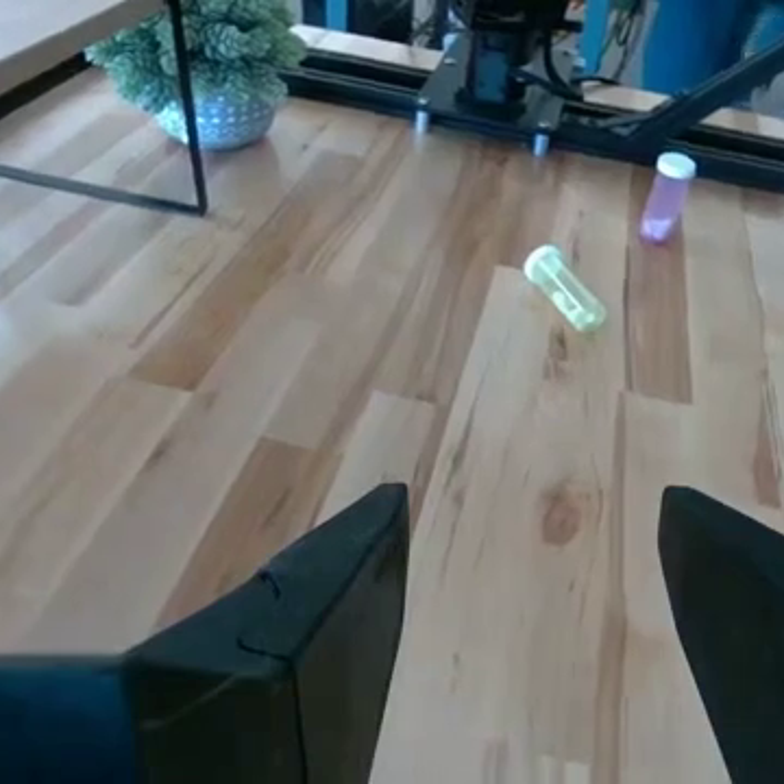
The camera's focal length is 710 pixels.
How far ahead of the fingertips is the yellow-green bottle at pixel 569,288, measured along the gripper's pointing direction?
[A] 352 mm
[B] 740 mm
A
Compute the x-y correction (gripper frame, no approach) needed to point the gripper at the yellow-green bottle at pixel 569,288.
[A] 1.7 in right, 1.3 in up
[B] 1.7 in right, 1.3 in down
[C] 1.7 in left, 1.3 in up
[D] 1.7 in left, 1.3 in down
B
